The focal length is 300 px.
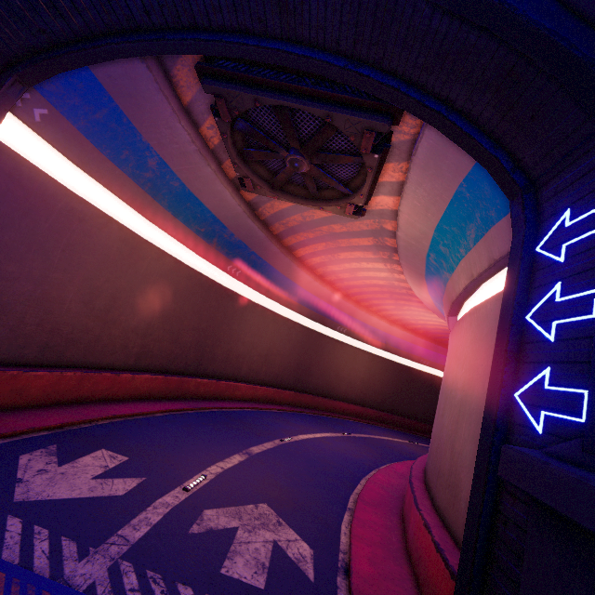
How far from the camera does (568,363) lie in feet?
14.4

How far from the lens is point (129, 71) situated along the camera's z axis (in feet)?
28.2

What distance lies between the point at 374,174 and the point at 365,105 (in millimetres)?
2442

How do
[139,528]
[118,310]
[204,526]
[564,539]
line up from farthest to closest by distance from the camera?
1. [118,310]
2. [204,526]
3. [139,528]
4. [564,539]

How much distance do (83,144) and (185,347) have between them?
1183 centimetres

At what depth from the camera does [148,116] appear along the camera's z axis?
10.1 meters

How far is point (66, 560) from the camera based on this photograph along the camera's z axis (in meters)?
5.16

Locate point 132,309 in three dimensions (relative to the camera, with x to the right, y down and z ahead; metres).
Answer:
(-8.03, 0.57, 14.48)

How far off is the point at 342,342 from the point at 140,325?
22857 mm

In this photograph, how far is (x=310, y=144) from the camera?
9727mm

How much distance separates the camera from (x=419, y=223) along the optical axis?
11.4 metres

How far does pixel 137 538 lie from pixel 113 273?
10.4 m

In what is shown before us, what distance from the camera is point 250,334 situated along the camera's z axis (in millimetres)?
24016

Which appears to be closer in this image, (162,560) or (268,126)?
(162,560)

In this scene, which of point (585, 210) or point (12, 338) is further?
point (12, 338)

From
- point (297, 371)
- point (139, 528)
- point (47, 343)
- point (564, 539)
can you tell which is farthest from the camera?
point (297, 371)

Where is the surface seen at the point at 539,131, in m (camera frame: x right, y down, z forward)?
(4.57, -3.13, 5.61)

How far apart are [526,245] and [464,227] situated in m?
3.85

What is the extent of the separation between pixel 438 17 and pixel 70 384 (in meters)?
15.7

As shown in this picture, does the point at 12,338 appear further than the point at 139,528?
Yes

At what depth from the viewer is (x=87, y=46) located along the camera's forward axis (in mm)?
7477

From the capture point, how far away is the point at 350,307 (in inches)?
1183

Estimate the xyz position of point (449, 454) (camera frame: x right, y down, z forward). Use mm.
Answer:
(4523, 4661, 8852)
